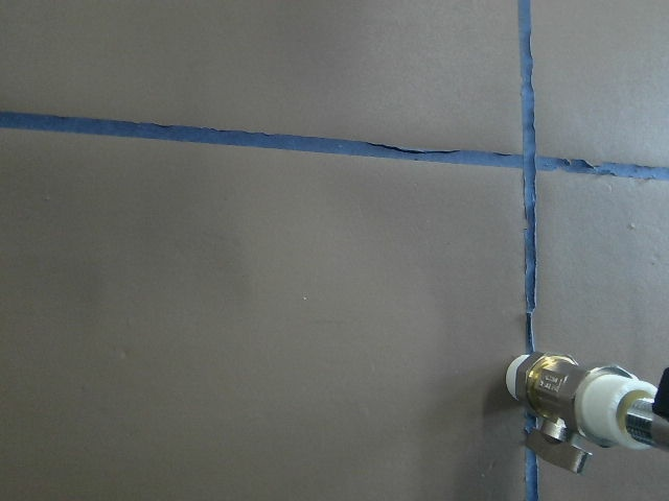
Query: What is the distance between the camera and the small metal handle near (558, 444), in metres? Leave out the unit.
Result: 0.267
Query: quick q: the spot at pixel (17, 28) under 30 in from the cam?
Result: yes
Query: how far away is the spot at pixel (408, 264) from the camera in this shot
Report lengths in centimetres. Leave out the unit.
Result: 32.1
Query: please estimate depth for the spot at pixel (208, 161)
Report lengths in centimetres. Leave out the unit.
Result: 30.6
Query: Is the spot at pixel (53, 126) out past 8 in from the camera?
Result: yes
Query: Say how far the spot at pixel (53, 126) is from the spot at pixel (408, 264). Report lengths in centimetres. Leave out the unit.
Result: 23.5
